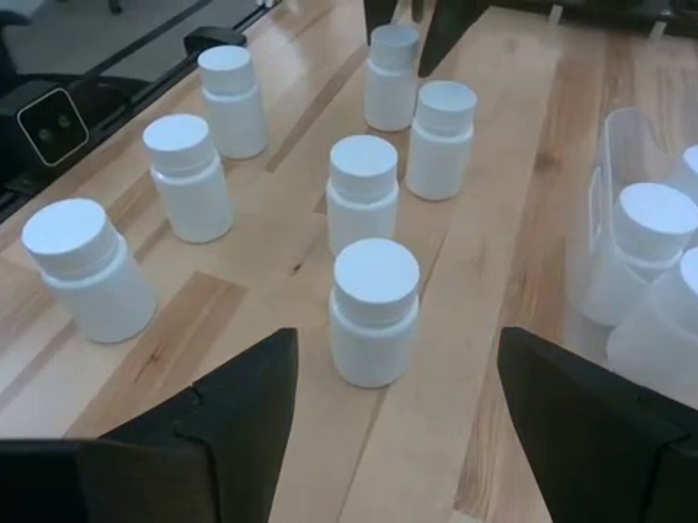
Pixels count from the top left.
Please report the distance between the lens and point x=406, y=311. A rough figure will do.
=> 20 cm
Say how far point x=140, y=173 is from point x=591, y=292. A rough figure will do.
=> 31 cm
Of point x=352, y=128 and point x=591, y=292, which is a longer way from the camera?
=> point x=352, y=128
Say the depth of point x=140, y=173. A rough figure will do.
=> 35 cm
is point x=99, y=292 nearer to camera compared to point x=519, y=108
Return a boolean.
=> true
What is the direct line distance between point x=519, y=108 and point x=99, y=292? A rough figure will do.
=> 36 cm
